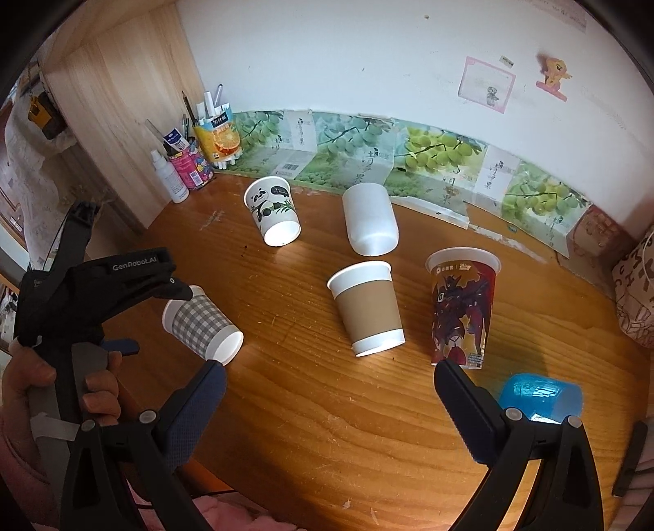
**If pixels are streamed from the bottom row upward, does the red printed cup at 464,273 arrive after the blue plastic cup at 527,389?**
yes

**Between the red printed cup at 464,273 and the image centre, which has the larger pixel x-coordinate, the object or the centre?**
the object

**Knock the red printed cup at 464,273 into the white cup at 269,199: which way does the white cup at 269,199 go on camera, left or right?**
left

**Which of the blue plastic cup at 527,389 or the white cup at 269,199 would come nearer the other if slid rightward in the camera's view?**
the white cup

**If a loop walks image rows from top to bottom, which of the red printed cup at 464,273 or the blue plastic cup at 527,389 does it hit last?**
the blue plastic cup

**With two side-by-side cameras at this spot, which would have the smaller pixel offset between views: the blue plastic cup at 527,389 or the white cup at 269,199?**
the white cup

